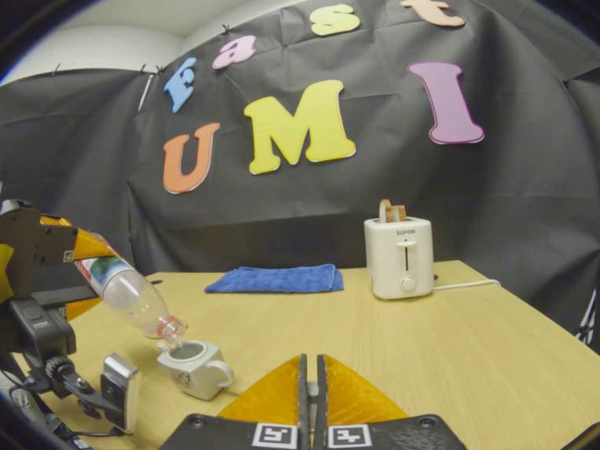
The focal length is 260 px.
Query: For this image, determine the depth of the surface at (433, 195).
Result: Estimated at 58 cm.
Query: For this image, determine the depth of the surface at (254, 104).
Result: Estimated at 82 cm.
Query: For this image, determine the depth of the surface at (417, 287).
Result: Estimated at 42 cm.
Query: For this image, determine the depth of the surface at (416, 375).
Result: Estimated at 20 cm.
